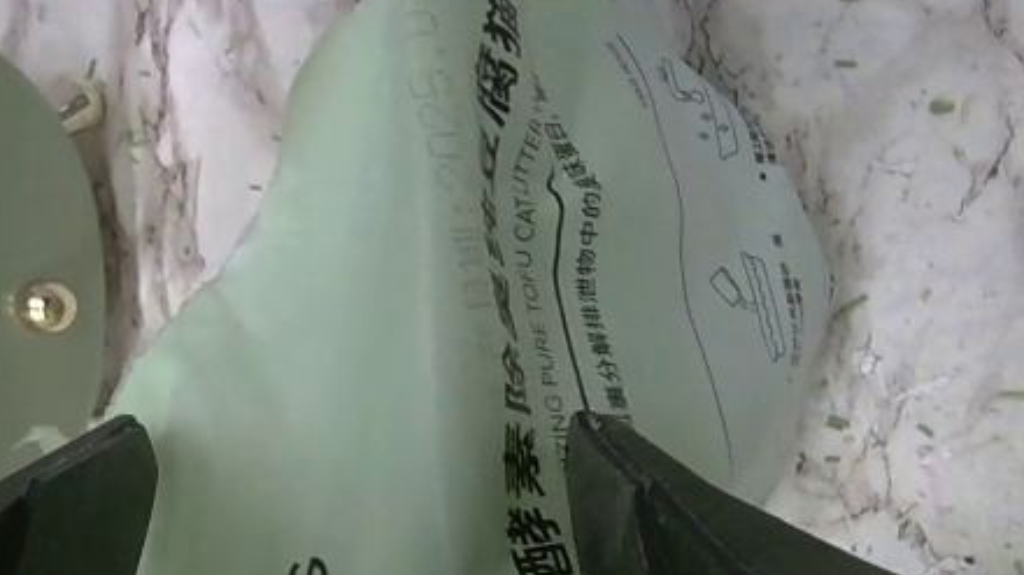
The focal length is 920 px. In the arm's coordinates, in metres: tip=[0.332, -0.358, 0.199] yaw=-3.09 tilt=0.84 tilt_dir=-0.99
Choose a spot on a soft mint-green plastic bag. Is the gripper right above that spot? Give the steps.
Soft mint-green plastic bag: pixel (520, 229)
Where the gripper would land: (357, 435)
Error right in the image ≈ 0.017 m
Error up in the image ≈ 0.032 m
Image right, in the arm's axes = (cos(yaw), sin(yaw)) = (cos(-3.09), sin(-3.09)) = (-0.999, -0.052)
Image up, in the arm's axes = (-sin(yaw), cos(yaw)) = (0.052, -0.999)
Move = error right * image right + error up * image up = 0.017 * (-0.999, -0.052) + 0.032 * (0.052, -0.999) = (-0.015, -0.033) m
Target = tip + move = (0.332, -0.358) + (-0.015, -0.033) = (0.317, -0.391) m
Distance to move = sqrt((-0.015)^2 + (-0.033)^2) = 0.036 m
Lined up (within 0.02 m)? 0.036 >= 0.02, so no
